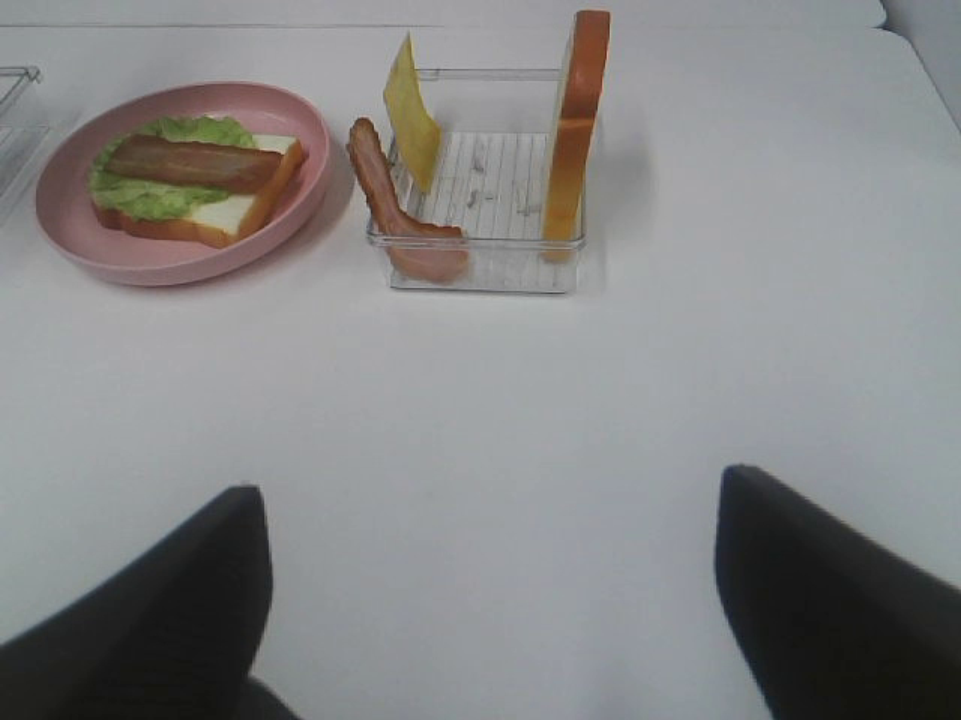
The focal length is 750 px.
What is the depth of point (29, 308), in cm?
48.8
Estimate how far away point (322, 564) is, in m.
0.366
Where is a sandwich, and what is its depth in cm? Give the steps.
Pixel: (204, 180)
Edge pixels: (92, 164), (283, 190)
Size in pixels = sqrt((283 - 92)^2 + (190 - 164)^2) = 193 px
Actual size ≈ 13.7 cm
Distance from the camera = focal length * actual size / size in pixels = 750 * 13.7 / 193 = 53.2 cm
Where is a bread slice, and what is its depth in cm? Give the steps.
Pixel: (586, 56)
Edge pixels: (554, 122), (591, 129)
Size in pixels = sqrt((591 - 554)^2 + (129 - 122)^2) = 38 px
Actual size ≈ 2.1 cm
Distance from the camera = focal length * actual size / size in pixels = 750 * 2.1 / 38 = 41.4 cm
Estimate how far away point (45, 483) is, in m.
0.403
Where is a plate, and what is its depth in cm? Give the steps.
Pixel: (125, 258)
Edge pixels: (39, 223), (329, 146)
Size in pixels = sqrt((329 - 39)^2 + (223 - 146)^2) = 300 px
Actual size ≈ 19.8 cm
Distance from the camera = focal length * actual size / size in pixels = 750 * 19.8 / 300 = 49.5 cm
